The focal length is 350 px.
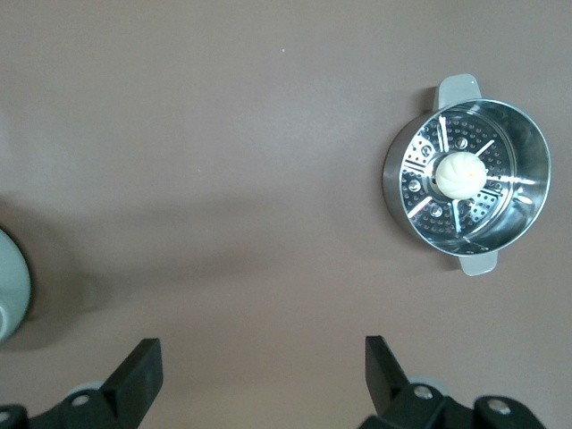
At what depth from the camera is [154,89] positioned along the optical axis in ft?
1.76

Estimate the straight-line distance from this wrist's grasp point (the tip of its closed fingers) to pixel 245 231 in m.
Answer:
0.43

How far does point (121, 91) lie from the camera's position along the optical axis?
0.54 metres

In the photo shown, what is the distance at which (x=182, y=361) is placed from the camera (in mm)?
623

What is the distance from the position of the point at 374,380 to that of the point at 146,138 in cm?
52.4

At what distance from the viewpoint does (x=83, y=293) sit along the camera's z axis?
1.934 ft

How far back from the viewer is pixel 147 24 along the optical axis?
521mm

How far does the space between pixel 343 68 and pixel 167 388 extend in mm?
638

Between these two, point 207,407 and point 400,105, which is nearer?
point 400,105

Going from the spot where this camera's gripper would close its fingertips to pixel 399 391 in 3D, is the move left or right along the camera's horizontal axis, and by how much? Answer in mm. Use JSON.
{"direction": "right", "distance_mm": 47}

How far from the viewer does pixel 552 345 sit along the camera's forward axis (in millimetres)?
662

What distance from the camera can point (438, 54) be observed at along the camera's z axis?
55.4cm

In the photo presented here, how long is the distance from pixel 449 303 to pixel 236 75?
0.55 m

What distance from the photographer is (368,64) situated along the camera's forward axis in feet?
1.81

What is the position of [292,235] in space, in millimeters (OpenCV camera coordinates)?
(8, 34, 593)

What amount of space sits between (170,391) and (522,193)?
71.4 cm

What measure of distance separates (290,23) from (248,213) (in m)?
0.31

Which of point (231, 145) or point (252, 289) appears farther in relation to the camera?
point (252, 289)

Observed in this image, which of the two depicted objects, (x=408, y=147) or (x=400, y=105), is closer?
(x=408, y=147)

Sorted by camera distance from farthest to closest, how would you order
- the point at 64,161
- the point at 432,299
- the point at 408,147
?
1. the point at 432,299
2. the point at 64,161
3. the point at 408,147

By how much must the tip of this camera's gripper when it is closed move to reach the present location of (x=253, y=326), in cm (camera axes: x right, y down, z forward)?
(-5.2, 13.9, 45.4)

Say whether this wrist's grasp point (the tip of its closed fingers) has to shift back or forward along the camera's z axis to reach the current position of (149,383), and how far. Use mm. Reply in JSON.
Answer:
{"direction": "back", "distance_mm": 27}

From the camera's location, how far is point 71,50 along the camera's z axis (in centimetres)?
52.1

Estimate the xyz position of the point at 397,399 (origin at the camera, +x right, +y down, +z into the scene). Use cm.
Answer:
(3.4, 5.7, 10.6)

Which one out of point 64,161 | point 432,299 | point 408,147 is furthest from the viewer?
point 432,299

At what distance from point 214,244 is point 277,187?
145 mm

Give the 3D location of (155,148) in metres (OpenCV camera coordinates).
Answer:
(-0.212, -0.108, 0.554)
